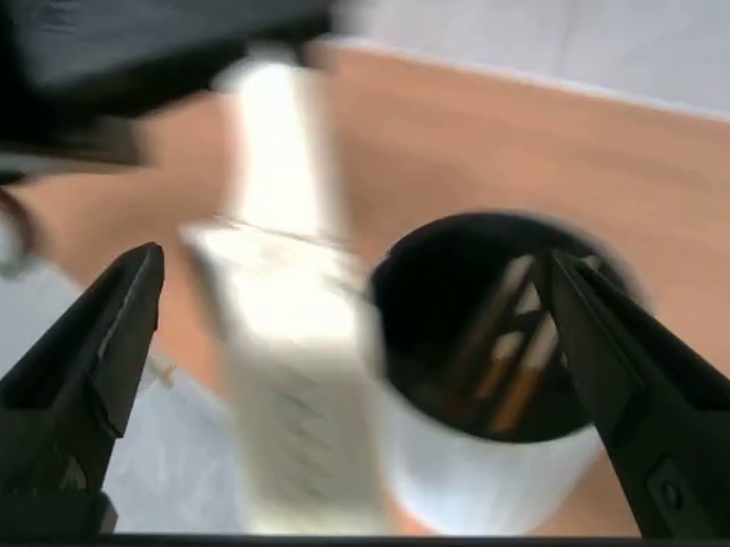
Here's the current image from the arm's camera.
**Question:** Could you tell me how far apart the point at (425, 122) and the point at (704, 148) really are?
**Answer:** Approximately 33.5 cm.

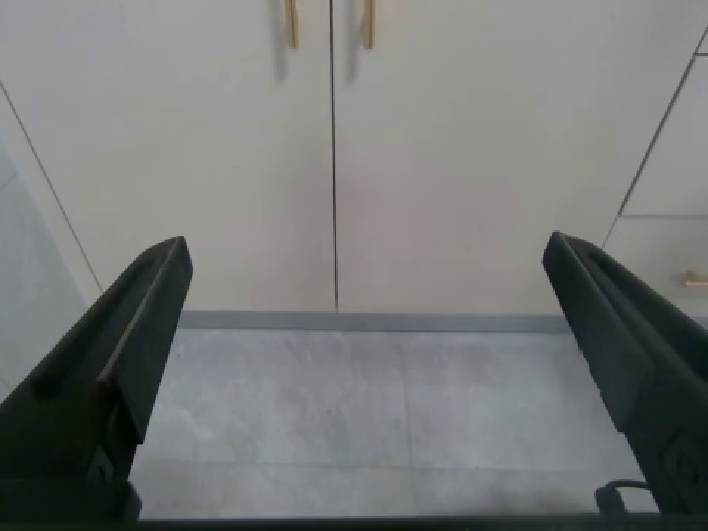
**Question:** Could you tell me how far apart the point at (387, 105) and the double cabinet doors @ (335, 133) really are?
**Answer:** Approximately 7.5 cm.

